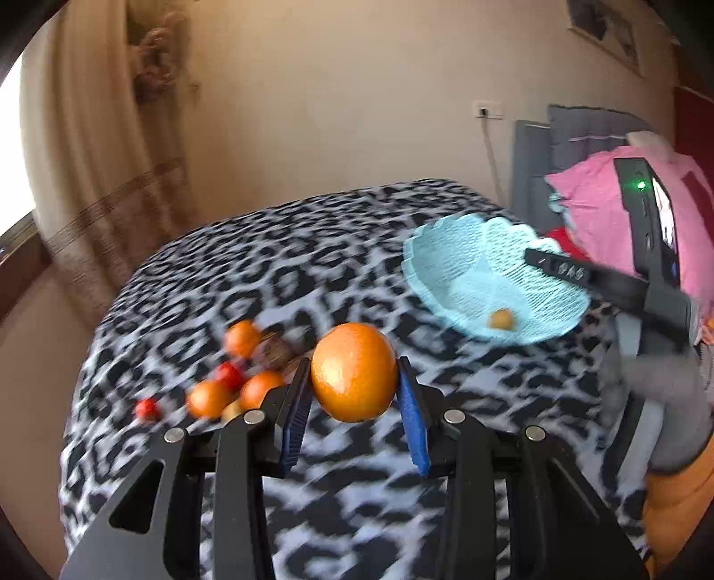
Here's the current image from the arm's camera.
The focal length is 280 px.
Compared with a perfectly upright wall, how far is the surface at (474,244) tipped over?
~42 degrees

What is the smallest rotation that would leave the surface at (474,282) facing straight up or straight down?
~2 degrees

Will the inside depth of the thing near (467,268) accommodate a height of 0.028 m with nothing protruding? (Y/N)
Y

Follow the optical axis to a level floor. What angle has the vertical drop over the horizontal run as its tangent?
~40 degrees

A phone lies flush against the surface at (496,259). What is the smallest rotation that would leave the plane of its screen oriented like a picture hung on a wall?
~54 degrees

